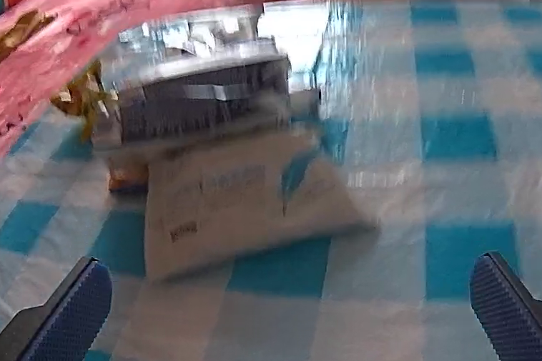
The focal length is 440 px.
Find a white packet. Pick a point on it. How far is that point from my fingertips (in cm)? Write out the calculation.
Where the fingertips would meet: pixel (298, 258), depth: about 12.9 cm
White packet: pixel (245, 211), depth: about 26.7 cm
Forward = object depth - fingertip depth = 26.7 - 12.9 = 13.8 cm
Right of the fingertips: about -3.1 cm
Down from the fingertips: about 0.9 cm
Distance = sqrt(forward^2 + right^2 + down^2) = sqrt(13.8^2 + (-3.1)^2 + 0.9^2) = 14.2 cm
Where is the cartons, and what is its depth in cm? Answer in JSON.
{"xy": [206, 100], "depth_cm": 29.6}
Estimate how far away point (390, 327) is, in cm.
21.2
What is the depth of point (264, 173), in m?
0.280
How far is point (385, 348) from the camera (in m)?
0.203
